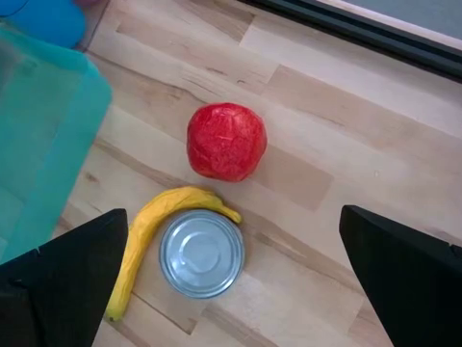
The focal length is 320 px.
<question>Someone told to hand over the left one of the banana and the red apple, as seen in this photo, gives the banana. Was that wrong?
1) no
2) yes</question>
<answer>1</answer>
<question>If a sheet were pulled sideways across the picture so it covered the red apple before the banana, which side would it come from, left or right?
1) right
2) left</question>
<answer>1</answer>
